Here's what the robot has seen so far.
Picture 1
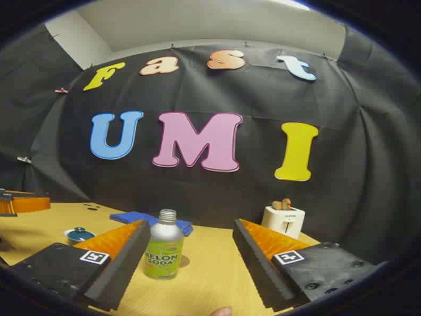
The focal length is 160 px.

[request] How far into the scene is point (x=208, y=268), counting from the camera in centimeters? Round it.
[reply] roughly 30 cm
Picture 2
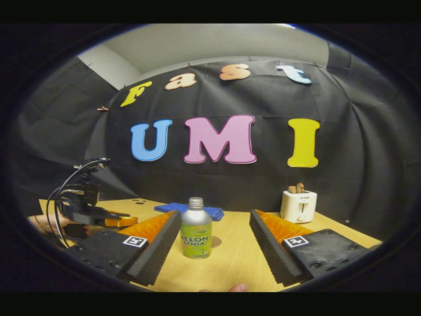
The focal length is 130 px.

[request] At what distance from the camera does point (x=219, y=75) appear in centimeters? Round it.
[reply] roughly 68 cm
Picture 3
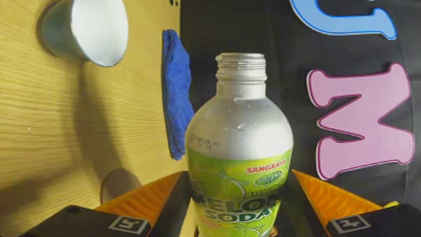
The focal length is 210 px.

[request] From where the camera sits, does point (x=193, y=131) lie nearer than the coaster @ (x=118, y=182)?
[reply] yep
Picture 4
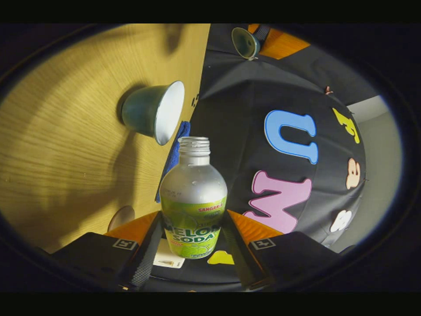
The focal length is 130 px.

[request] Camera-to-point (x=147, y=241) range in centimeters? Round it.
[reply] roughly 7 cm
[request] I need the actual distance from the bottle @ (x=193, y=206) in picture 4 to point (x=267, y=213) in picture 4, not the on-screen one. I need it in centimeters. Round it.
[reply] roughly 52 cm
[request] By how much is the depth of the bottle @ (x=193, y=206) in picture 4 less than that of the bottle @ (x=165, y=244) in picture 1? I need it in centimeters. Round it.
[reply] 13 cm
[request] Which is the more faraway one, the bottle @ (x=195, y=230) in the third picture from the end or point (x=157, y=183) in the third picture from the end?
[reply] point (x=157, y=183) in the third picture from the end
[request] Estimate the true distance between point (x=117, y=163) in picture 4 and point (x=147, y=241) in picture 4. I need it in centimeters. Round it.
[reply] roughly 11 cm
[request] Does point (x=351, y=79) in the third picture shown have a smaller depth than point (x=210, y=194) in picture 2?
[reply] yep
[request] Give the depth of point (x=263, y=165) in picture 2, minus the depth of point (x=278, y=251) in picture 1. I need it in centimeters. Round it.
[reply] 53 cm
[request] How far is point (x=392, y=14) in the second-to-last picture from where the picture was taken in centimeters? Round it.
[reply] roughly 40 cm
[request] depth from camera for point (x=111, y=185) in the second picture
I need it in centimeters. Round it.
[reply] roughly 68 cm
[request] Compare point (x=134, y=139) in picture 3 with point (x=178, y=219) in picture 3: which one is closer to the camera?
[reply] point (x=178, y=219) in picture 3
